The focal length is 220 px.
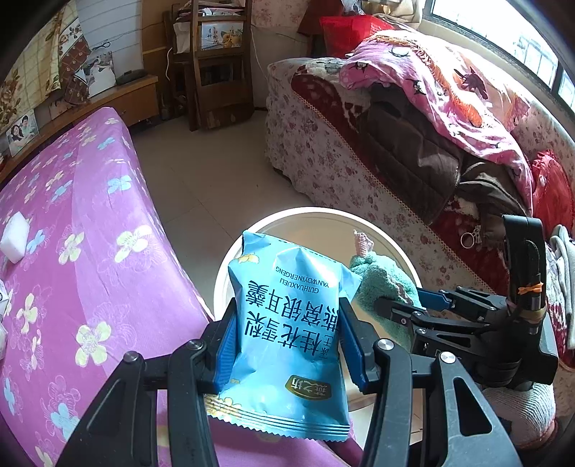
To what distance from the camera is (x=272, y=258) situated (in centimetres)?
11.5

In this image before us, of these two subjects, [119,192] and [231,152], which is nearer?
[119,192]

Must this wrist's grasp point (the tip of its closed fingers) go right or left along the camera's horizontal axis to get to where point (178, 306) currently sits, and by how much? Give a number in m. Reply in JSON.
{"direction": "left", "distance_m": 0.073}

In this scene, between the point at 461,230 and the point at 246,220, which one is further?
the point at 246,220

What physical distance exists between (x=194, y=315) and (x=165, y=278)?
37 mm

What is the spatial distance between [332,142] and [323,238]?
0.36m

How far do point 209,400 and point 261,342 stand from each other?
0.04m

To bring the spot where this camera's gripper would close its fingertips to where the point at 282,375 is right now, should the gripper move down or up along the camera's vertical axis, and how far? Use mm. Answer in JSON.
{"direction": "down", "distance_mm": 22}

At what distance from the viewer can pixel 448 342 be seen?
0.335 feet

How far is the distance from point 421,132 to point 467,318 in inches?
16.09

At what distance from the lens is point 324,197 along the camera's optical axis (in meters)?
0.73

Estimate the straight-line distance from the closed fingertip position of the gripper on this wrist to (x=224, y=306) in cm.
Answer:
11.3

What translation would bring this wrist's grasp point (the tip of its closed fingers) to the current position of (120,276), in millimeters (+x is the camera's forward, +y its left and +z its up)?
(5, 129, 12)

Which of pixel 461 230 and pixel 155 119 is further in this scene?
pixel 155 119

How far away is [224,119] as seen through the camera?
1.12 meters

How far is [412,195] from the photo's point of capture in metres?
0.41

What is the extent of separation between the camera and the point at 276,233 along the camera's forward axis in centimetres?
30.6

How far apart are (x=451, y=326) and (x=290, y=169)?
2.590 ft

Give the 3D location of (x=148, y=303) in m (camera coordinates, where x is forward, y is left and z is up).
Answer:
(0.129, 0.096, -0.040)

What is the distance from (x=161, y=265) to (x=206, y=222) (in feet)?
2.07

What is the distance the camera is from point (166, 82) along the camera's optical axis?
1033 millimetres

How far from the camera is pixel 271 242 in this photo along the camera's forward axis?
12.3 centimetres

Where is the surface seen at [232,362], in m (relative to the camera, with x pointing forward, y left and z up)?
(0.084, 0.023, -0.050)

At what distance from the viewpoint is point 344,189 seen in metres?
0.62

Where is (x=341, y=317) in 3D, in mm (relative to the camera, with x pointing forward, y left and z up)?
(102, -27, -34)

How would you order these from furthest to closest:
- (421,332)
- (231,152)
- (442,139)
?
(231,152), (442,139), (421,332)

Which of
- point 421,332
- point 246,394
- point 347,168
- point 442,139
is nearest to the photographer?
point 246,394
